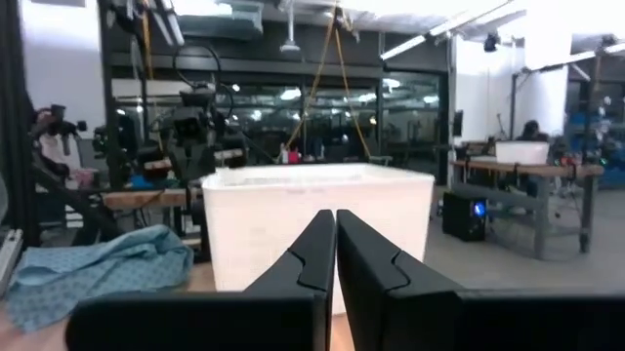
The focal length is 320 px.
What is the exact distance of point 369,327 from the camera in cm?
7.4

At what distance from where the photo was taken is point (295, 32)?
464.6 cm

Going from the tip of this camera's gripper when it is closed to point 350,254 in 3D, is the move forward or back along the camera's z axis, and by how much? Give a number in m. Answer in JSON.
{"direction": "back", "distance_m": 0.020}

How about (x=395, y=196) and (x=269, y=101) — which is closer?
(x=395, y=196)

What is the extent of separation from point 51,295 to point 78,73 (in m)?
3.443

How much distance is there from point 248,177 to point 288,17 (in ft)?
13.957

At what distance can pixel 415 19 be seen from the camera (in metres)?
4.378

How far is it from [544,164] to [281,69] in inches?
135.42

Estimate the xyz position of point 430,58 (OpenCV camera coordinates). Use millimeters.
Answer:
(1865, -1829, 4958)

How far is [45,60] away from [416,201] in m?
3.899

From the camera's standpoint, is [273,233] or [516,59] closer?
[273,233]

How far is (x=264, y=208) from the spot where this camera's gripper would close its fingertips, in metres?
0.342

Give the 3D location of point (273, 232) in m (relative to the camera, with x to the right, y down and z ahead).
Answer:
(-0.052, 0.080, 0.452)

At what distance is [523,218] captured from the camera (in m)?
3.355

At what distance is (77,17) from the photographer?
3087 mm

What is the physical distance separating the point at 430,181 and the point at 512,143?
3.147 metres

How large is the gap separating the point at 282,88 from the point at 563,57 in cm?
361.5

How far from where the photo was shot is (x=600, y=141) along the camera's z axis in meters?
3.727

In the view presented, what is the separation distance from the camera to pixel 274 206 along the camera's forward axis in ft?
1.458

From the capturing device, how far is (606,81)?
3.977 meters

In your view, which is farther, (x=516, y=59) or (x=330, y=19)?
(x=330, y=19)

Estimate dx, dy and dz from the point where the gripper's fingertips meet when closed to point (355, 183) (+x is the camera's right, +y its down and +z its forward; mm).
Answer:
(56, -7, 360)

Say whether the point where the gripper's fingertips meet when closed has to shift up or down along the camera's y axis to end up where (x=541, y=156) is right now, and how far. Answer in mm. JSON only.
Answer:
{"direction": "up", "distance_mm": 199}

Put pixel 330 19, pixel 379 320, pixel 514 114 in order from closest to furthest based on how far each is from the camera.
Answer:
pixel 379 320 < pixel 514 114 < pixel 330 19

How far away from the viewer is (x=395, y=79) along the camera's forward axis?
16.383ft

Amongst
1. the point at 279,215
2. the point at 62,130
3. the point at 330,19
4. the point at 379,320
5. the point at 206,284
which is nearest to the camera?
the point at 379,320

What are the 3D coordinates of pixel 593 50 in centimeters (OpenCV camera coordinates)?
(345.0, -153.6, 385.9)
